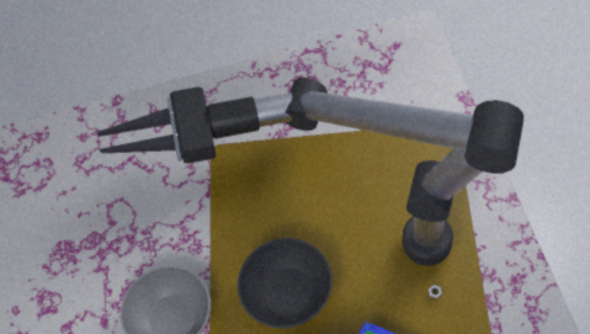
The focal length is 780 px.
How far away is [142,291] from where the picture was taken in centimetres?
107.3

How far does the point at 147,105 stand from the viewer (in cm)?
125.3

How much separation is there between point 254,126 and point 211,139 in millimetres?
64

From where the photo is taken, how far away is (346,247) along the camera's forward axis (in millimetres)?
1096

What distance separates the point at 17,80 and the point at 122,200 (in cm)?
112.3

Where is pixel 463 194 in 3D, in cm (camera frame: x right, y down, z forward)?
(24.4, 3.9, 111.5)

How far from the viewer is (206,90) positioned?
125.4cm

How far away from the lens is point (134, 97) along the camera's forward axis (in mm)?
1262

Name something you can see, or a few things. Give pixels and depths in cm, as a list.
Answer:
- bowl (165,309): 107.7 cm

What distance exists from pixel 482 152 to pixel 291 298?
0.40 m

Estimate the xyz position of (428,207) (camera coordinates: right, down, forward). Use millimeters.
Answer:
(159, 48, 920)

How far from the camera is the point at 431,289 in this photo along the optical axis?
1.04 meters

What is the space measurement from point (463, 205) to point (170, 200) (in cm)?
43.0

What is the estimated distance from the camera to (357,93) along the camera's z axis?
4.003 feet

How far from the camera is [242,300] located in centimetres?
103.1
